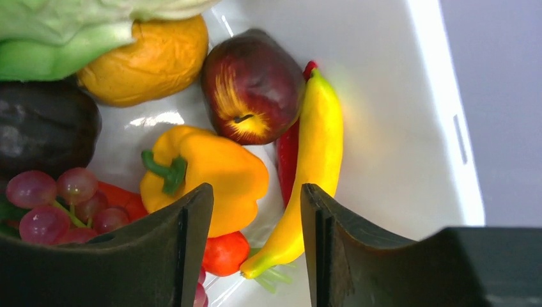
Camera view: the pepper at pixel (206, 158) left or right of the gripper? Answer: It's left for the pepper at pixel (206, 158).
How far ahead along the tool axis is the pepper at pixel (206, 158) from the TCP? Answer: Looks like 27 mm.
